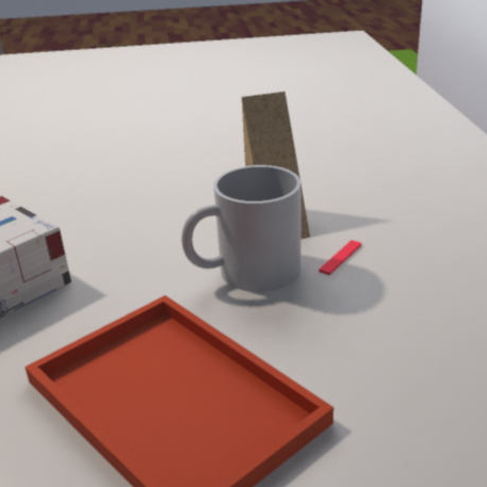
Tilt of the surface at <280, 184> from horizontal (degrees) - 90°
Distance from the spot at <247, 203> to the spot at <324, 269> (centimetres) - 11.6 centimetres
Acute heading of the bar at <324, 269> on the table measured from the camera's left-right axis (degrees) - 54°
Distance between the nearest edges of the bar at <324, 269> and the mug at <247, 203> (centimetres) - 1.7 centimetres
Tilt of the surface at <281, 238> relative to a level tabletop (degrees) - 90°
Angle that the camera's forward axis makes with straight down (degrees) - 59°
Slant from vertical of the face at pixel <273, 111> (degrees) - 29°
